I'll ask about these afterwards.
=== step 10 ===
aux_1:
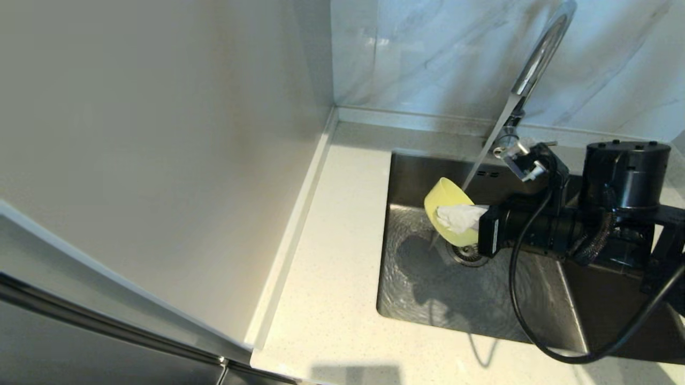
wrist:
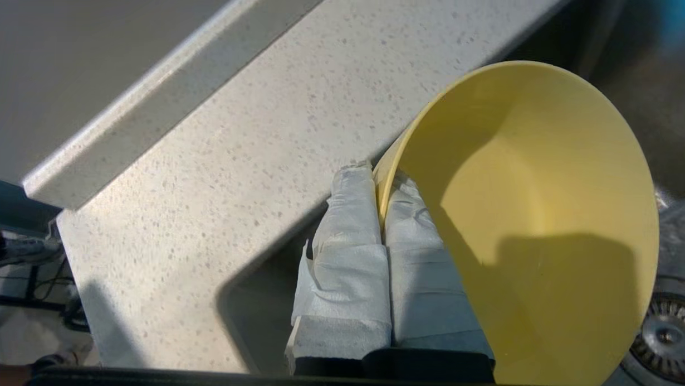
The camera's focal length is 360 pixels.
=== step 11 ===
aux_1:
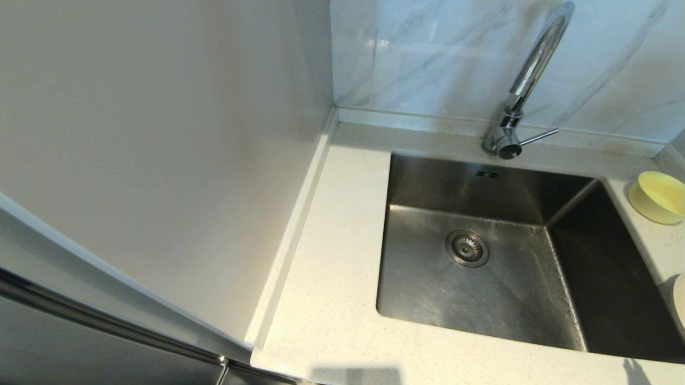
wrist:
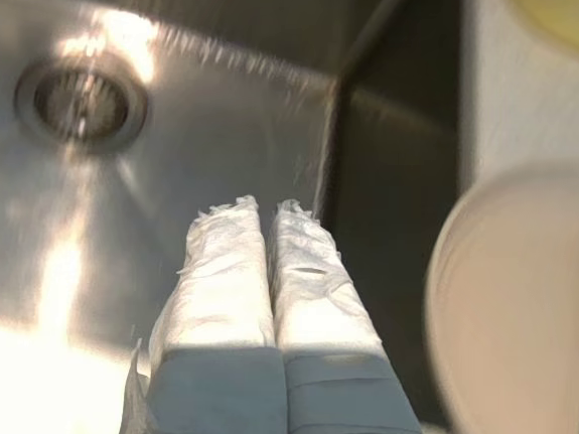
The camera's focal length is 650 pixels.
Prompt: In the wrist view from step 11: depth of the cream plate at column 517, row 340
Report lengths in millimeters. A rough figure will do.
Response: About 325 millimetres.

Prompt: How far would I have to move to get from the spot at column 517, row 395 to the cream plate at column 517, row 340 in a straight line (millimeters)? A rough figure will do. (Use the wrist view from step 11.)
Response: About 28 millimetres.

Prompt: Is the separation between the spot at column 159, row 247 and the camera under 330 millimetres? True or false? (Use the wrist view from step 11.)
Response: False.

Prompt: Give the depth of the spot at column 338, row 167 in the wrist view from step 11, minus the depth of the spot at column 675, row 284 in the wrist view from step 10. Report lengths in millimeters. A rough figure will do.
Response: 266 millimetres.

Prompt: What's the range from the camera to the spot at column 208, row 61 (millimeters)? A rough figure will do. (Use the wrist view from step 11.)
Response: About 667 millimetres.

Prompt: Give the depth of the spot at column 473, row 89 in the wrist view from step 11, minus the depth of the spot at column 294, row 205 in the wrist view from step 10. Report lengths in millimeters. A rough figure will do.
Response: 170 millimetres.

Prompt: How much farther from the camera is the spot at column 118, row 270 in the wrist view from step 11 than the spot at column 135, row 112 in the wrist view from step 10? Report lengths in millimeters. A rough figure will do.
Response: 247 millimetres.

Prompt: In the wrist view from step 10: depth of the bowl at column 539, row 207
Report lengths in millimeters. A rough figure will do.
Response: About 201 millimetres.

